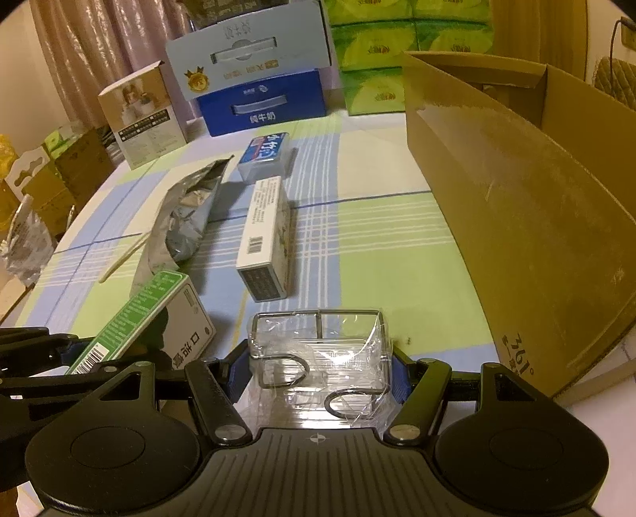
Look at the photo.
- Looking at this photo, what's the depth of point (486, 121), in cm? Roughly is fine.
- 12 cm
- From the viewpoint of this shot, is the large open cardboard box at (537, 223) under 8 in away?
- yes
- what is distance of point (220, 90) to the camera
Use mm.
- 426 mm
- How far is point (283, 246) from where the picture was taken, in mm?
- 237 mm
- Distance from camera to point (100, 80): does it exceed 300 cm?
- no
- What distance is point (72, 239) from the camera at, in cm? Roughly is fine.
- 37 cm
